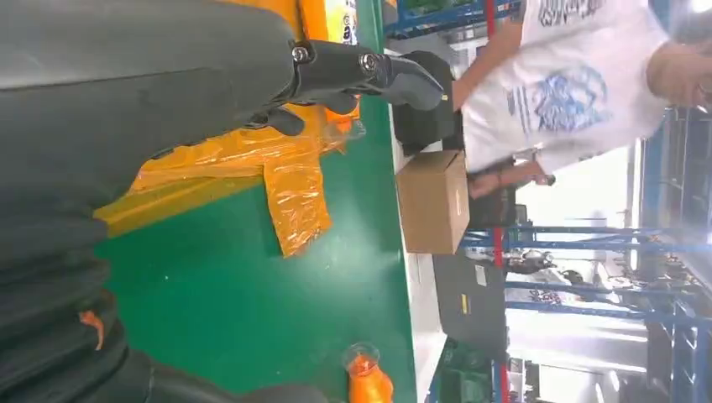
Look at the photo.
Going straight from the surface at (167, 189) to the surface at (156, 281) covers 3 in.
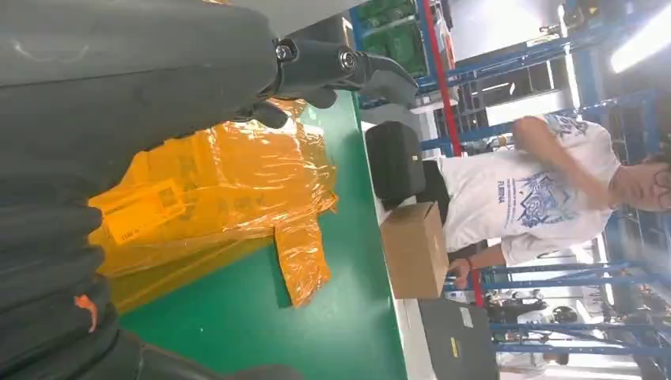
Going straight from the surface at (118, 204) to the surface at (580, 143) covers 51 in.
